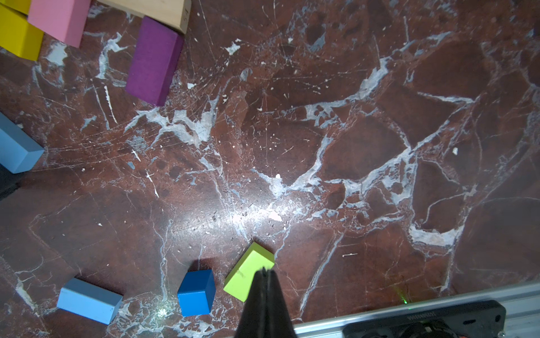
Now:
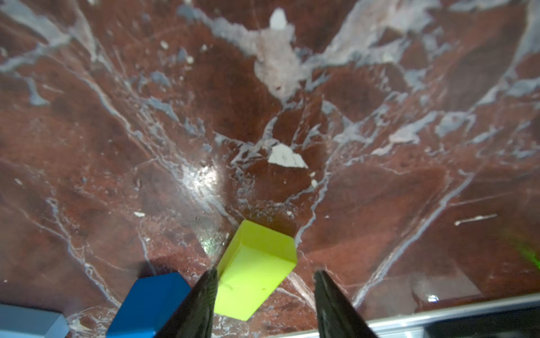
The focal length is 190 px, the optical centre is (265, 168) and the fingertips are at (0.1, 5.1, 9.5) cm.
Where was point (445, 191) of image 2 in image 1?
[335, 239]
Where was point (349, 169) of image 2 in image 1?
[298, 224]
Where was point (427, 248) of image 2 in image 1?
[333, 268]
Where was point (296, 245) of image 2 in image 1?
[274, 259]
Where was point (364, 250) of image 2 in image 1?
[305, 266]
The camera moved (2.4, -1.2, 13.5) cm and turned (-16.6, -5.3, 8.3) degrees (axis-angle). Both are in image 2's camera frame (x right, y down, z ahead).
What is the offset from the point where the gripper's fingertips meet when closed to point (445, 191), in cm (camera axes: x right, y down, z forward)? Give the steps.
In image 1: (335, 239)
Lens distortion: small
Corrected for the turn = (335, 239) rotated by (16.6, 5.3, -8.3) degrees = (357, 171)
Parallax in x = 357 - 445 = -88 px
Pixels from centre = 357 - 265 = 92 px
Depth = (focal length × move right - pixels from centre × move ahead) / parallax = (190 × 2.4 - 92 × 13.5) / (-88) = (456 - 1242) / (-88) = -786 / (-88) = 8.9 cm
Right of the camera = (x - centre x) × depth / focal length = (445 - 265) × 8.9 / 190 = 8.4 cm
Down from the camera = (y - centre y) × depth / focal length = (191 - 168) × 8.9 / 190 = 1.1 cm
Offset = (right, down, depth) - fingertips = (8.4, 1.1, 8.9) - (0.1, 5.1, 9.5) = (8.3, -4.0, -0.6) cm
Would the fingertips close on that exact spot? no
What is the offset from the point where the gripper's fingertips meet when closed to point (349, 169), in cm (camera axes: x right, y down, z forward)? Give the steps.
In image 1: (298, 224)
Lens distortion: small, but non-square pixels can throw off triangulation
Estimated depth ≈ 8.1 cm
Right of the camera = (x - centre x) × depth / focal length = (349 - 265) × 8.1 / 190 = 3.6 cm
Down from the camera = (y - centre y) × depth / focal length = (169 - 168) × 8.1 / 190 = 0.0 cm
Offset = (right, down, depth) - fingertips = (3.6, 0.0, 8.1) - (0.1, 5.1, 9.5) = (3.5, -5.1, -1.4) cm
Would the fingertips close on that exact spot? no
